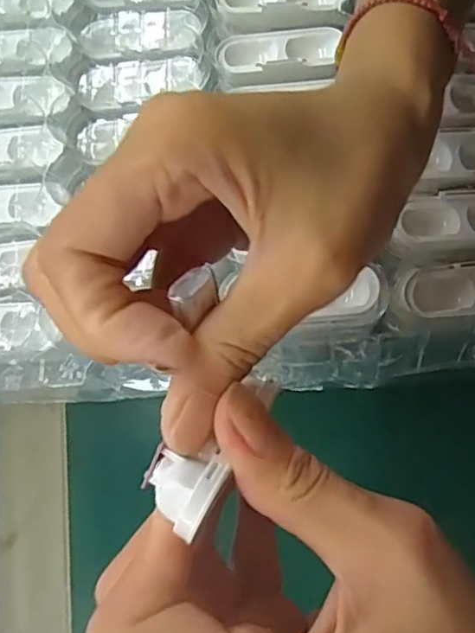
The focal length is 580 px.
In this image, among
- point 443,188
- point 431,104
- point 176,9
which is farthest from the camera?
point 176,9

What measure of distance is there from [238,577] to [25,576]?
0.652ft

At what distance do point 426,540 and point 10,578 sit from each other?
0.27m

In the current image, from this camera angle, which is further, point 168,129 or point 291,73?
point 291,73

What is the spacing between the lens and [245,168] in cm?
14.4

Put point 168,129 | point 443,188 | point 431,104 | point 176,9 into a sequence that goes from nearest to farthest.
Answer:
point 168,129, point 431,104, point 443,188, point 176,9

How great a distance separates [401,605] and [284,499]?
1.46 inches

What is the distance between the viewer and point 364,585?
0.15 metres

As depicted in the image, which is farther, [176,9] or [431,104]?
[176,9]

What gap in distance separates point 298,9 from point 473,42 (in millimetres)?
95

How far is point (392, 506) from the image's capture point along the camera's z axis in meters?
0.15

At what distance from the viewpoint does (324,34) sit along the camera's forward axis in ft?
0.91

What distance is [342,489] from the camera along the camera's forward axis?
15.4cm

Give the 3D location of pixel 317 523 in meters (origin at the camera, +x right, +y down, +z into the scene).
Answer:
(0.021, 0.052, 0.152)

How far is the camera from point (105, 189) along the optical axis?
0.457ft

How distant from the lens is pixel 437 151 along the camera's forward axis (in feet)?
0.85

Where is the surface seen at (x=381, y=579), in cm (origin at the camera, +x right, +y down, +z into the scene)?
(3.6, 6.4, 14.8)

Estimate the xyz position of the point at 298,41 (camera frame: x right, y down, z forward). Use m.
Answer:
(0.030, -0.140, 0.280)

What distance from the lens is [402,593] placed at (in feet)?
0.48

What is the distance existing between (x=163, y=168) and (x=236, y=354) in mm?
51

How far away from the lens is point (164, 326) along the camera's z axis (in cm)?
14.9

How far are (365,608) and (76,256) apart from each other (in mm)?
111
